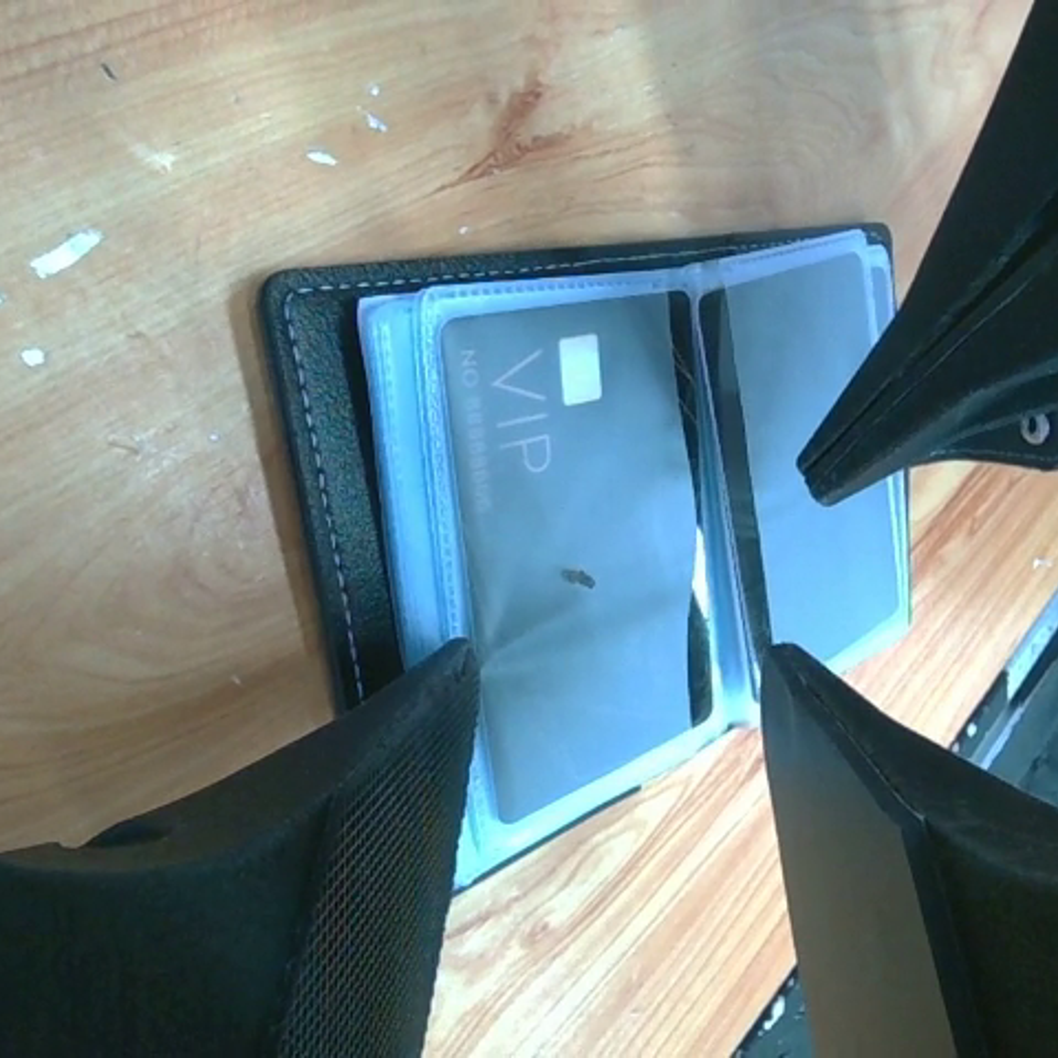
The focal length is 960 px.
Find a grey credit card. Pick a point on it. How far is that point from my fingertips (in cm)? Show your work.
Where the fingertips would meet: pixel (611, 657), depth ≈ 14.9 cm
Grey credit card: pixel (569, 450), depth ≈ 16.0 cm
Forward = object depth − fingertip depth = 16.0 − 14.9 = 1.1 cm
Right of the fingertips ≈ -0.7 cm
Down from the fingertips ≈ -3.3 cm
Straight-line distance = √(forward² + right² + down²) = √(1.1² + (-0.7)² + (-3.3)²) = 3.5 cm
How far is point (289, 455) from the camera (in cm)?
13.7
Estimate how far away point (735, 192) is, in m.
0.198
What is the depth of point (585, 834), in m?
0.185
